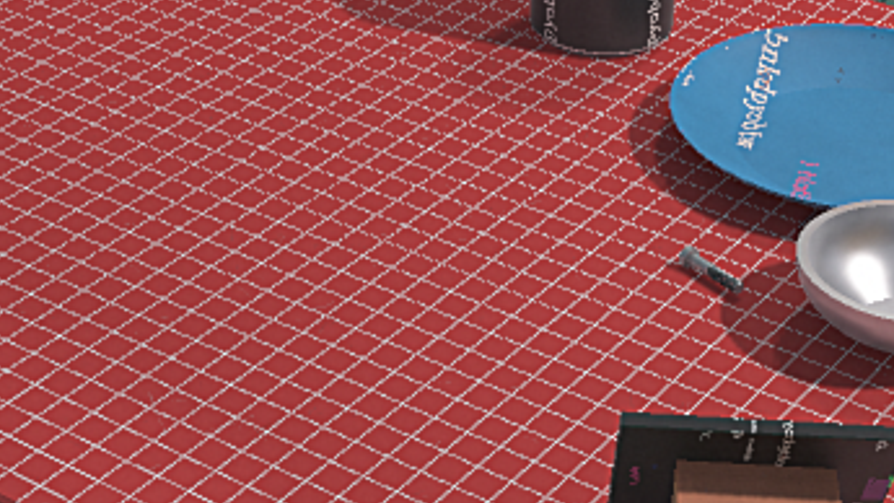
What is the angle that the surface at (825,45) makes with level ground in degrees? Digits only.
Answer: 32
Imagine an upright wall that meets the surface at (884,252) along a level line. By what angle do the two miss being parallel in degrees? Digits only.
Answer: 43
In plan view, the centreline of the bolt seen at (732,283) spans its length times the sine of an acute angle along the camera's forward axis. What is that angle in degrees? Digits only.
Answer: 51
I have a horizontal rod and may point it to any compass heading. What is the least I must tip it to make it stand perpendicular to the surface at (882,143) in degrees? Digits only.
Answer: 90
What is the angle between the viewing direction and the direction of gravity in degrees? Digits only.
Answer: 58
